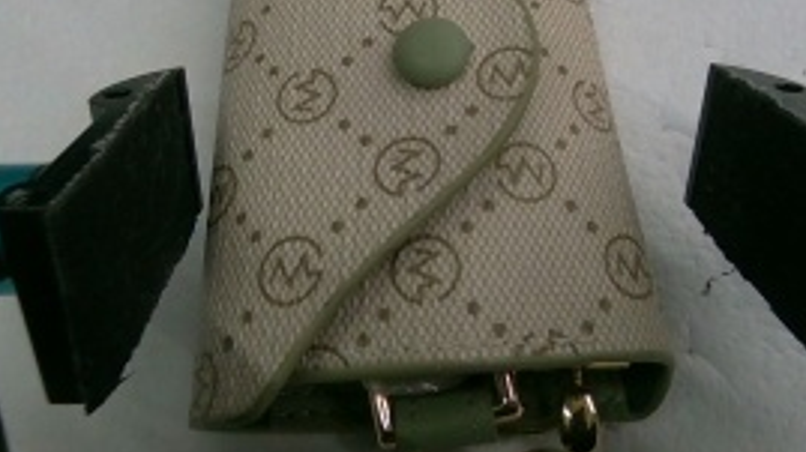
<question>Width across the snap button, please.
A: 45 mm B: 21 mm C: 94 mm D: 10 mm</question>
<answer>D: 10 mm</answer>
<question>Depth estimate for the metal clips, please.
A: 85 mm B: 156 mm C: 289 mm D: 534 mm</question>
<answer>A: 85 mm</answer>
